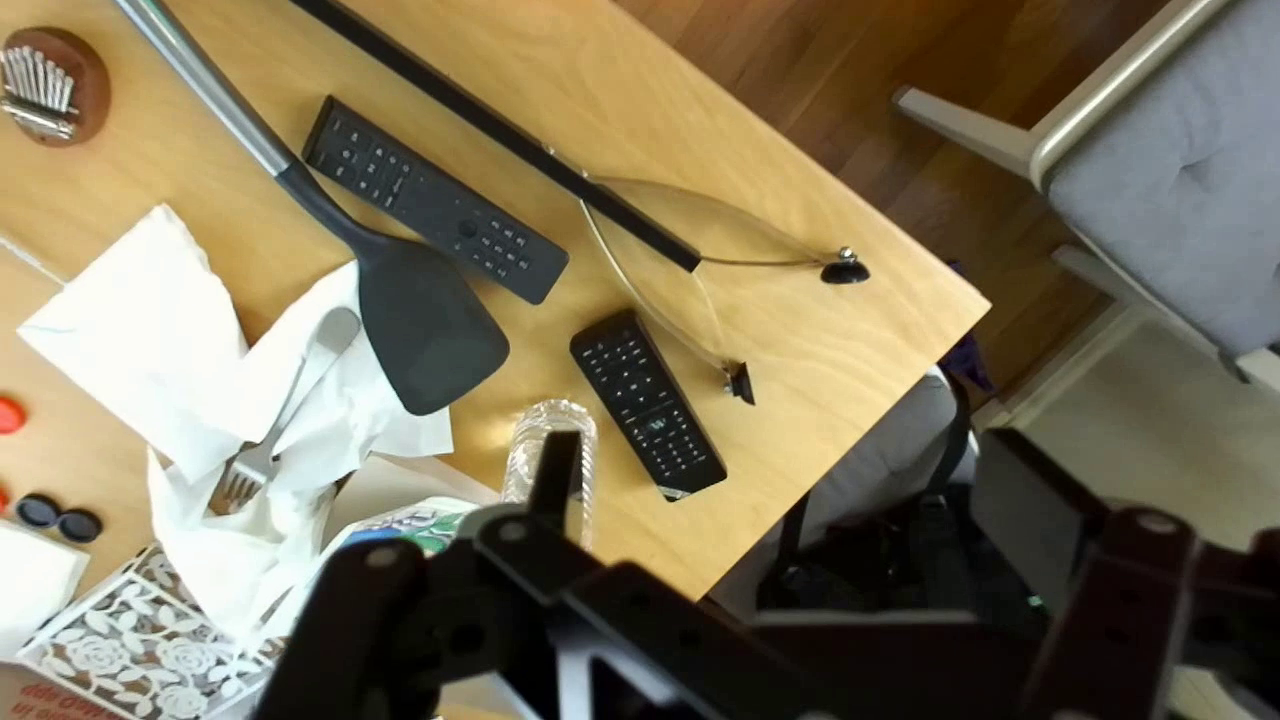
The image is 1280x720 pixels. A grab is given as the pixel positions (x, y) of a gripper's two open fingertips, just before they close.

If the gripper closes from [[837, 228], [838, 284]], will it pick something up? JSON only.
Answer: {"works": true}

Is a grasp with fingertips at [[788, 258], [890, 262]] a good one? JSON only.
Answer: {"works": true}

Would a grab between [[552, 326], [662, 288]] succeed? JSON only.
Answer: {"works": false, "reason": "slips"}

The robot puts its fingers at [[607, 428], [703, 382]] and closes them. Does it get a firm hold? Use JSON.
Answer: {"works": true}

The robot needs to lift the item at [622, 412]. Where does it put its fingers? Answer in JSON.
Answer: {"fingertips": [[609, 422], [696, 381]]}

